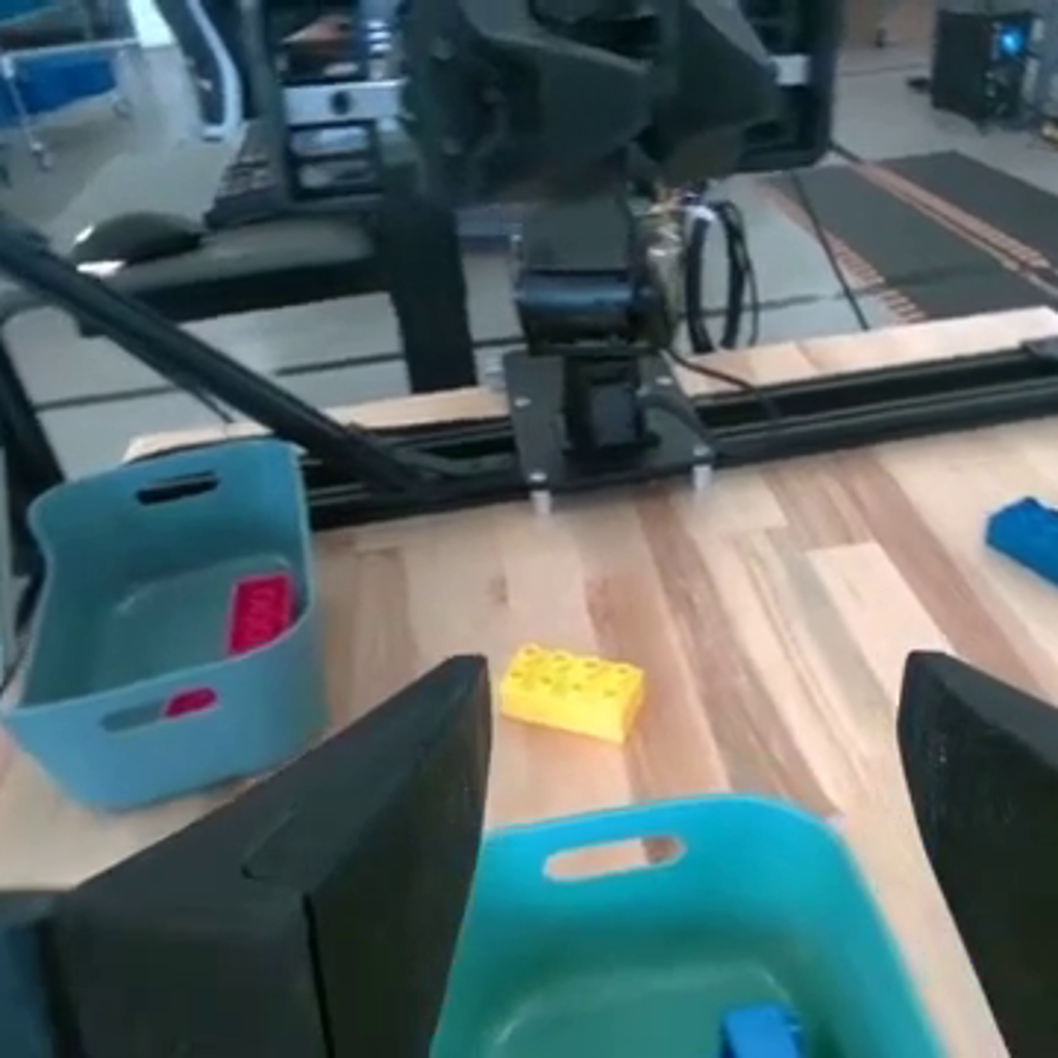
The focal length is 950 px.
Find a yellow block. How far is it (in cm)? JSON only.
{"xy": [571, 692], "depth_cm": 44.7}
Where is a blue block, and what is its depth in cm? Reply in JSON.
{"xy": [1053, 545], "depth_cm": 51.5}
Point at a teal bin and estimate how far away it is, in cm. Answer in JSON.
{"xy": [171, 695], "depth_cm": 39.4}
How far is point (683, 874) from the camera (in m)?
0.326
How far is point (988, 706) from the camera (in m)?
0.089
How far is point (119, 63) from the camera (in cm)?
532.9
